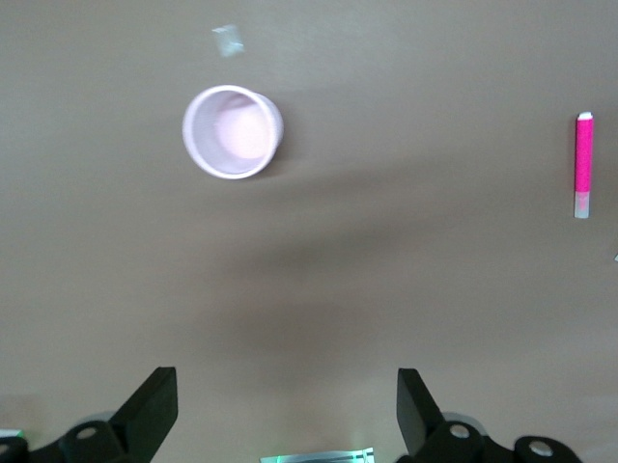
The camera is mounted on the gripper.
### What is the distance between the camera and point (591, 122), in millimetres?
Approximately 433 millimetres.

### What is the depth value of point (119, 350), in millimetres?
Its depth is about 560 millimetres.

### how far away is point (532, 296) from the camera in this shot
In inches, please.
Close to 20.7 inches.

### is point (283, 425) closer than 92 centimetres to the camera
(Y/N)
Y.

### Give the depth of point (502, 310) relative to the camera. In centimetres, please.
Somewhere near 53.2 centimetres.

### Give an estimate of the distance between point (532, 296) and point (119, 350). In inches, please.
roughly 24.0 inches

